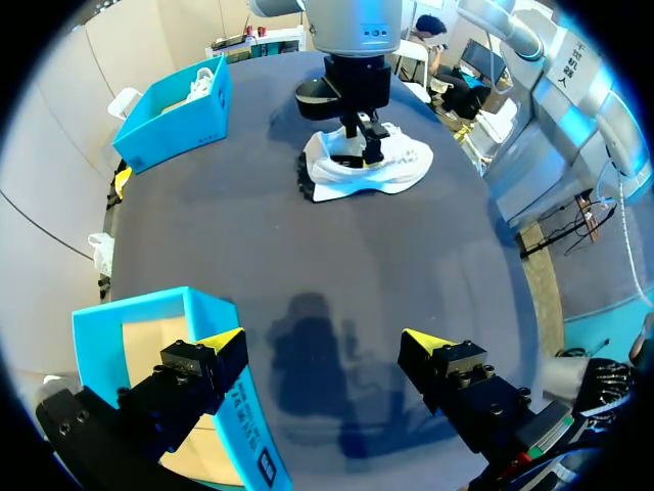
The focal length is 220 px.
real distance point (380, 117) to point (379, 158) - 13 inches.
point (353, 220) z distance from camera - 15 inches.
point (491, 183) → point (227, 250) length - 38 inches.
range point (258, 277) to point (420, 110) - 27 inches.
